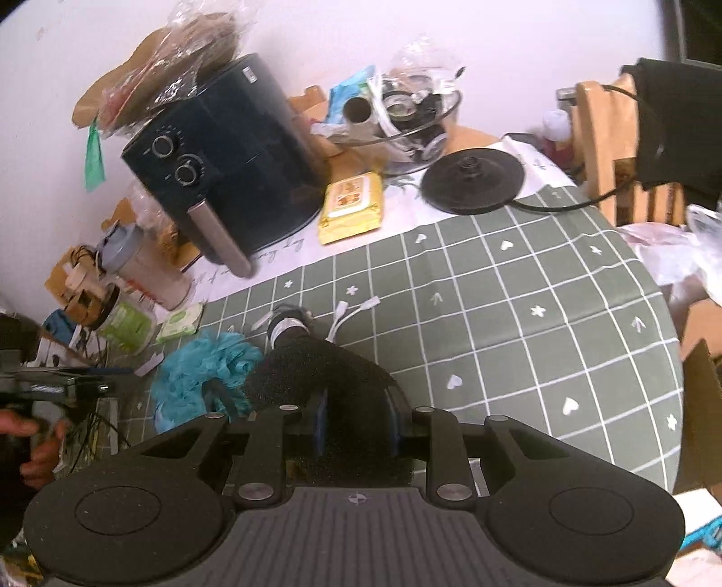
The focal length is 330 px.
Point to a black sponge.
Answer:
(324, 374)

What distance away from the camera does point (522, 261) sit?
0.33 meters

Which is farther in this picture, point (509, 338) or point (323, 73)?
point (323, 73)

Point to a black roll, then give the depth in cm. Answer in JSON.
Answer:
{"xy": [288, 325], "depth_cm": 35.4}

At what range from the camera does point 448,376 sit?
29.8 centimetres

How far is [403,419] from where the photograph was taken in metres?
0.10

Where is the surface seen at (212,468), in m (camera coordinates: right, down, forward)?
(-0.035, 0.037, 0.071)

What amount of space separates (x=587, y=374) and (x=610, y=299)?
0.09 meters

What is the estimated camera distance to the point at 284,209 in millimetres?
487

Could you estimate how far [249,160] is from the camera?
41.5 centimetres

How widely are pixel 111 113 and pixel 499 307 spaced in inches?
19.89

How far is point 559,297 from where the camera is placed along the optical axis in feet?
0.95

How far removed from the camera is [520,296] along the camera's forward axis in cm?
31.1

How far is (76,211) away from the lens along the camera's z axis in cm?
84.0

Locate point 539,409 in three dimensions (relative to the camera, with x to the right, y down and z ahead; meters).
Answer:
(0.154, 0.079, 0.246)

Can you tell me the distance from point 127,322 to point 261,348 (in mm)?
307

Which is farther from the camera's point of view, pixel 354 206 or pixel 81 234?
pixel 81 234

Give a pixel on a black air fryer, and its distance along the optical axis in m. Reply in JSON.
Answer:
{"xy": [224, 158], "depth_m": 0.399}

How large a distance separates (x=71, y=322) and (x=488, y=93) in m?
1.58

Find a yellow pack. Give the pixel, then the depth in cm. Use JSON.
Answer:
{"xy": [353, 208], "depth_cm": 44.2}

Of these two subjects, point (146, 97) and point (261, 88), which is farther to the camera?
point (261, 88)
